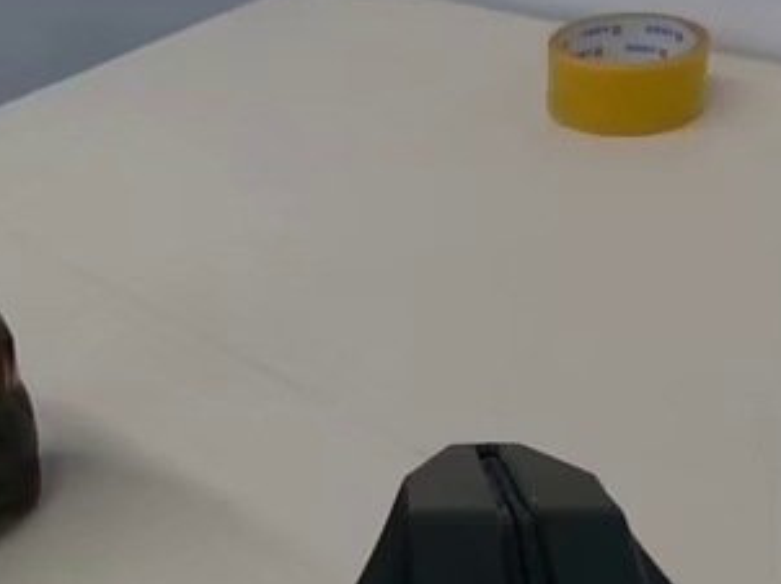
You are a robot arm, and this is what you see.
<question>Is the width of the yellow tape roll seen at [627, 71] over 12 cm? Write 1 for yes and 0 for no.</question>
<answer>0</answer>
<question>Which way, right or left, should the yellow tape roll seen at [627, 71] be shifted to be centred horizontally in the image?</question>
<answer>left</answer>
